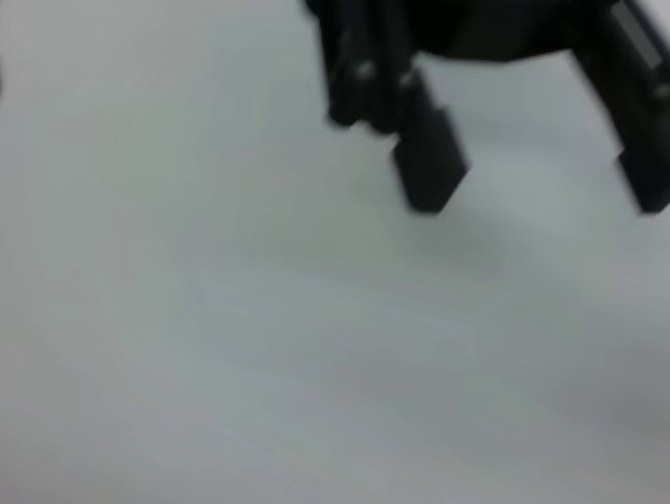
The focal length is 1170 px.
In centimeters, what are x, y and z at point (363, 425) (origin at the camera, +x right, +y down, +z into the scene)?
(0.9, 5.3, 35.8)

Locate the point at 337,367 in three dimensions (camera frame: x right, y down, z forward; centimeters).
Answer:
(0.1, 3.6, 37.0)

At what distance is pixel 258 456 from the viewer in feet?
1.14

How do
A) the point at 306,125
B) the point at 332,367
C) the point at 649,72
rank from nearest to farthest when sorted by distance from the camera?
the point at 649,72 < the point at 332,367 < the point at 306,125

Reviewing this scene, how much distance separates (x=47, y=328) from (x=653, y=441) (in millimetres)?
192

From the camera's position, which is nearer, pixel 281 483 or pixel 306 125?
pixel 281 483

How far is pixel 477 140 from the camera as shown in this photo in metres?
0.45

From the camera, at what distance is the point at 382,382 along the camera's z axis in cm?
36.9

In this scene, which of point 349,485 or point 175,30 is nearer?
point 349,485

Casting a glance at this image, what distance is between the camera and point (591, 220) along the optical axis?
16.83 inches

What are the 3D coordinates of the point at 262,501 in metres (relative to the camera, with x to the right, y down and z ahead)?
(-0.021, 0.071, 0.337)

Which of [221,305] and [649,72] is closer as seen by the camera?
[649,72]

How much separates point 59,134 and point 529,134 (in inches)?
6.95

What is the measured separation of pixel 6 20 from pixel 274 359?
183mm

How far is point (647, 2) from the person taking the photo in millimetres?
518

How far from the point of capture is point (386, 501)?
1.123ft

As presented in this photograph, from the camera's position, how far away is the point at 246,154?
0.42 m

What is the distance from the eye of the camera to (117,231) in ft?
1.29

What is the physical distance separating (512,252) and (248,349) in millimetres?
103

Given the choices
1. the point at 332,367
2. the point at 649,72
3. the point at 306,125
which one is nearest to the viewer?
the point at 649,72

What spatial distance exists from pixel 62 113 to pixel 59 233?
0.186 ft

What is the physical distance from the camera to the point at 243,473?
341mm

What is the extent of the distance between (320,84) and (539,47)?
0.440ft
